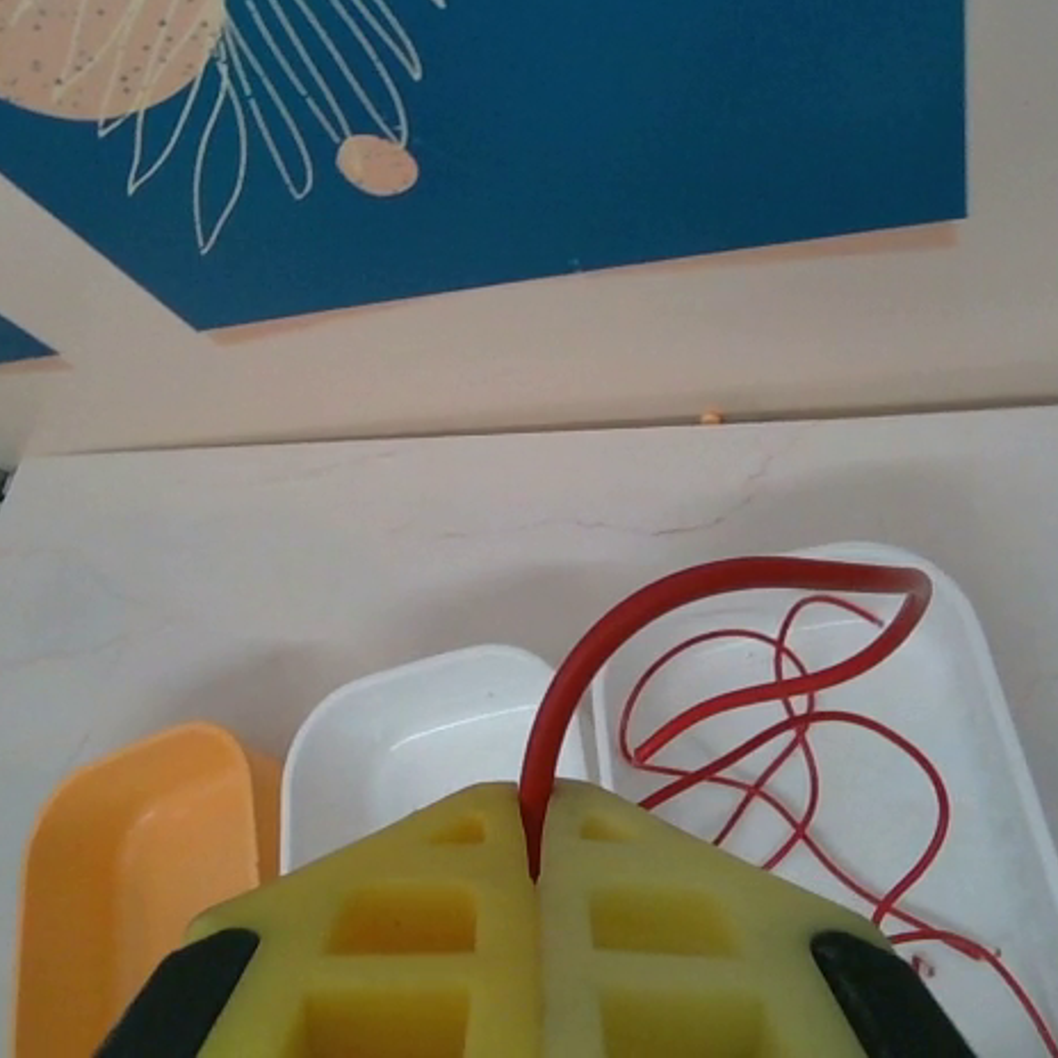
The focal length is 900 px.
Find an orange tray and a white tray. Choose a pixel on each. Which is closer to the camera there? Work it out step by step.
Orange tray: pixel (165, 828), depth: about 54.7 cm
White tray: pixel (995, 888), depth: about 36.2 cm
Depths: 36.2 < 54.7
Closer: white tray
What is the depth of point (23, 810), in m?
0.611
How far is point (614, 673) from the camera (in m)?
0.415
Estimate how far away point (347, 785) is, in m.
0.484
